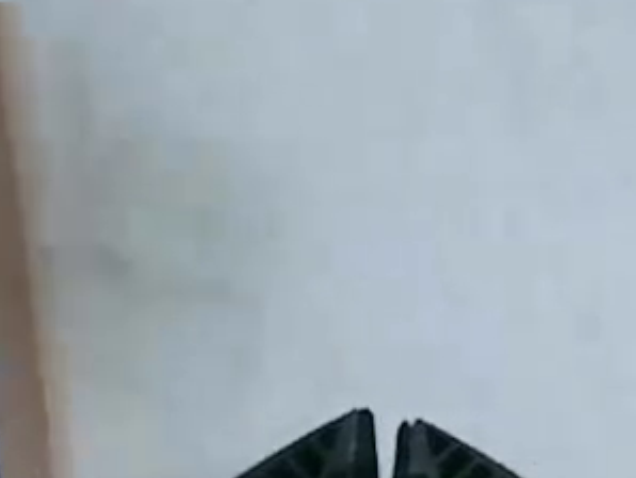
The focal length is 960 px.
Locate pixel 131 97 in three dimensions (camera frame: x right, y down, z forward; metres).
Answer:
(-0.031, -0.024, 0.171)

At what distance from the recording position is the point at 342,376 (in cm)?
17.4

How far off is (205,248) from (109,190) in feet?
0.06

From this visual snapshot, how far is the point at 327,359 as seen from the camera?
17.4cm

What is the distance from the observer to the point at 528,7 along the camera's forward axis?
0.16m

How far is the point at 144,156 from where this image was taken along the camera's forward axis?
173mm

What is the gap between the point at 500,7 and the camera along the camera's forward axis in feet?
0.53

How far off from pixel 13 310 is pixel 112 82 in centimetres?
4.2

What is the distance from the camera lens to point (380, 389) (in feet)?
0.57

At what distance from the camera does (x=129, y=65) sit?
170 millimetres

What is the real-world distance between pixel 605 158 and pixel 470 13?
0.03 m

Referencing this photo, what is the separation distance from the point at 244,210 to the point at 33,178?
1.45 inches

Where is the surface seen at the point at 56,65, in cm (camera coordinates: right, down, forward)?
(-4.4, -2.9, 17.2)

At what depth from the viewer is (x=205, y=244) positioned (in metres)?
0.17

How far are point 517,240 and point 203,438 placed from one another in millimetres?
68

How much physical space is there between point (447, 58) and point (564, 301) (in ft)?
0.15

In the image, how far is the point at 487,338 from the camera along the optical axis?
16.9 cm

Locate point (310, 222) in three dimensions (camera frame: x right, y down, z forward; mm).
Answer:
(-1, -3, 171)
